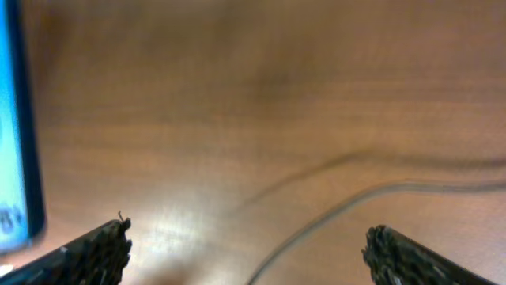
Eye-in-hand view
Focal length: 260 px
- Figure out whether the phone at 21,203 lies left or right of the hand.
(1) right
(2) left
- 2
